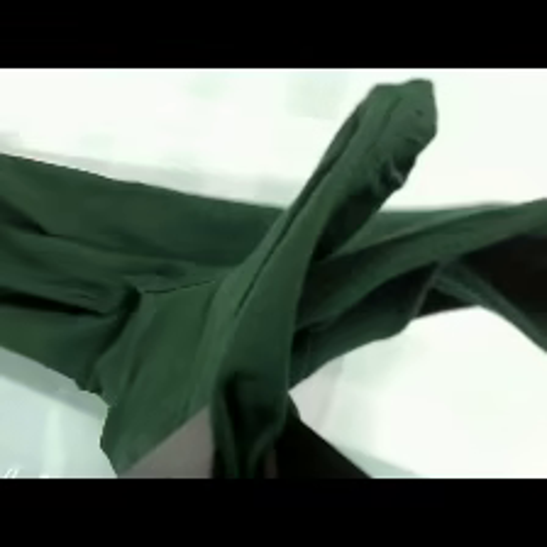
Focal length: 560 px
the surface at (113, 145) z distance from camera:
41.8 cm
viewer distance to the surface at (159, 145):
40.4 cm
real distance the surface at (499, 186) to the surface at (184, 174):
20.4 cm
